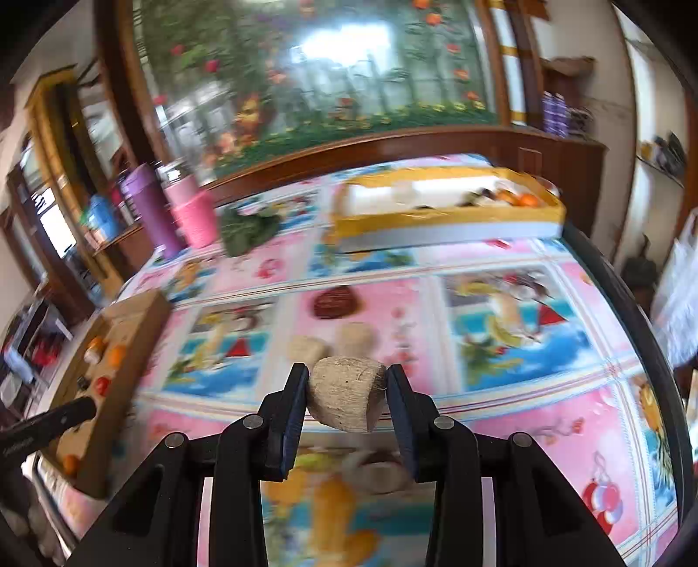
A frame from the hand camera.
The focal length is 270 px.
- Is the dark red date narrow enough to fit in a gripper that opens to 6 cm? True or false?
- True
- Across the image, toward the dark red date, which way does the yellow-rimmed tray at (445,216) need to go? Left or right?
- Left
